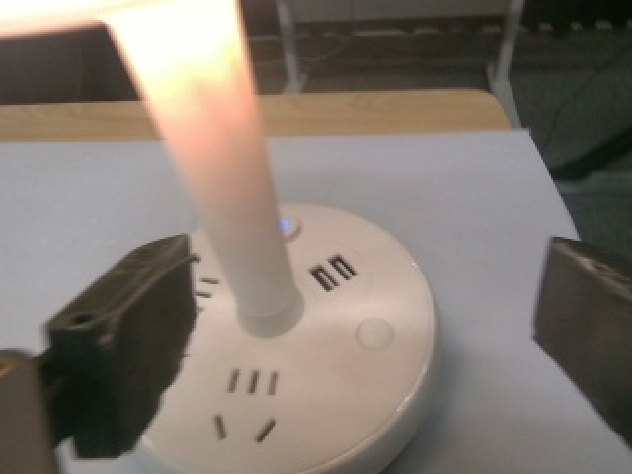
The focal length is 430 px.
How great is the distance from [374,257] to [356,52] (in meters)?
1.827

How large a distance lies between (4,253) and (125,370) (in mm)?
216

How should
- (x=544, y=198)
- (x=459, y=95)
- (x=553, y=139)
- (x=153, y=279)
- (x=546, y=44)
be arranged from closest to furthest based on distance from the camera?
1. (x=153, y=279)
2. (x=544, y=198)
3. (x=459, y=95)
4. (x=553, y=139)
5. (x=546, y=44)

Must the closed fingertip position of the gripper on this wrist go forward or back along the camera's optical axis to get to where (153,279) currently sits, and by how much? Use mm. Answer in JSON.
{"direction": "back", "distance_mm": 33}

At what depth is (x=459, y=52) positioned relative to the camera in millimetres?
1707

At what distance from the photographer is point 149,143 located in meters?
0.302

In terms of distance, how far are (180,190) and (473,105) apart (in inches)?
9.31

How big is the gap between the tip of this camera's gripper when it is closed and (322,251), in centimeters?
6.1

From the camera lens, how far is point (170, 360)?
0.278ft

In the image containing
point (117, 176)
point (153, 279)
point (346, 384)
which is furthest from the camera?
point (117, 176)

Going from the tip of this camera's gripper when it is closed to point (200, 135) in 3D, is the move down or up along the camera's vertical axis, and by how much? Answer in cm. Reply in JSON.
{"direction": "up", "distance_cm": 2.9}

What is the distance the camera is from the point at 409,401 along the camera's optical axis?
13.0 cm

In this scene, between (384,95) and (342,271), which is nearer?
(342,271)

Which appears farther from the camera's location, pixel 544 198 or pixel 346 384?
pixel 544 198

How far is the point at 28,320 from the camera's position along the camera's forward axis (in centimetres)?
20.0

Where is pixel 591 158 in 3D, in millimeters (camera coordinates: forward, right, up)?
(1160, 756, 214)

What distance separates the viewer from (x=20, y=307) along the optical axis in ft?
0.676

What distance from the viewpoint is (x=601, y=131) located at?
1.342 m

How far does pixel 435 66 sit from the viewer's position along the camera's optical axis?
5.401 ft

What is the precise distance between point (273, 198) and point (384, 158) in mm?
161

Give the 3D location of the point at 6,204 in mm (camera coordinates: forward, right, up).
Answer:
(266, -191, 20)

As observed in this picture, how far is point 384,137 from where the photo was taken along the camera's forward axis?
282mm

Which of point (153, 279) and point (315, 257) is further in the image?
point (315, 257)

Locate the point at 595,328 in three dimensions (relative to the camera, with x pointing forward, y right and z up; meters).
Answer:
(0.074, 0.049, -0.016)

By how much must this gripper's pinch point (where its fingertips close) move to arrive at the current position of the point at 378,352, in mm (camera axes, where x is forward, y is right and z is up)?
(28, 10, -31)

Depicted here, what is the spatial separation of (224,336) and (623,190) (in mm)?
1369

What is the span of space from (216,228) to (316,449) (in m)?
0.069
